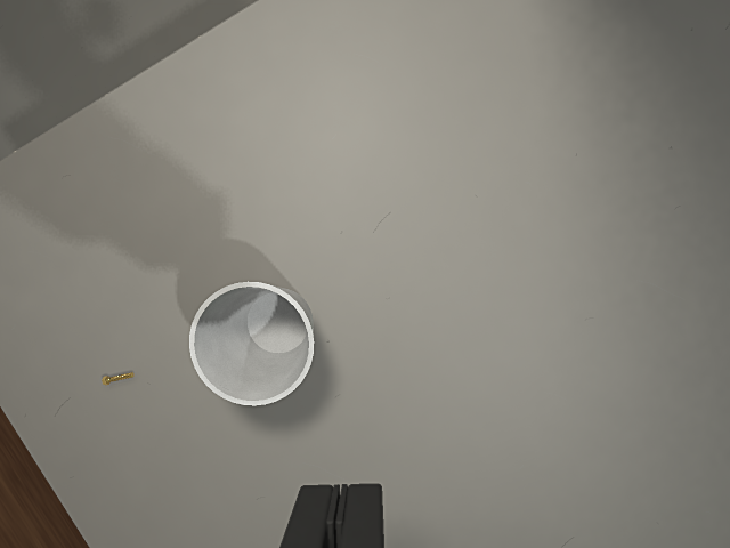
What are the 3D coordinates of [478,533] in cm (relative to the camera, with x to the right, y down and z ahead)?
(9.1, 20.7, 35.3)

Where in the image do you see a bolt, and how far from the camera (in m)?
(116, 378), 0.347 m

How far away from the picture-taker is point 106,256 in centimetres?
34.5

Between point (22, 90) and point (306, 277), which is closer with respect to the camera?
point (306, 277)

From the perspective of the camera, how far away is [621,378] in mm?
341

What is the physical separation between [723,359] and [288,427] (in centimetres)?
34.1

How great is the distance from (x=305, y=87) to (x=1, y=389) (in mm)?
340

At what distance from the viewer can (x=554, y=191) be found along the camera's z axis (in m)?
0.332

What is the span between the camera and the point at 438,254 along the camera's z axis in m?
0.338

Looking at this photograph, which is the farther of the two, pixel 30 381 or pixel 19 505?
pixel 19 505

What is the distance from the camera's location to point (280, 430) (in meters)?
0.351

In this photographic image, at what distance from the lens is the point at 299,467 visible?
13.89 inches

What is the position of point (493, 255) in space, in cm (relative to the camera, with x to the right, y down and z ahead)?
(9.8, -1.4, 33.7)

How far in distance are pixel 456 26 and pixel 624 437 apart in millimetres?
338

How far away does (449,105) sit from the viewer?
33.0cm

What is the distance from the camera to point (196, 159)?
0.337 metres

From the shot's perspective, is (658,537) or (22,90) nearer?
(658,537)

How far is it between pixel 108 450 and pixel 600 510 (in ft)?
1.296

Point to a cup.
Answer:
[252, 343]
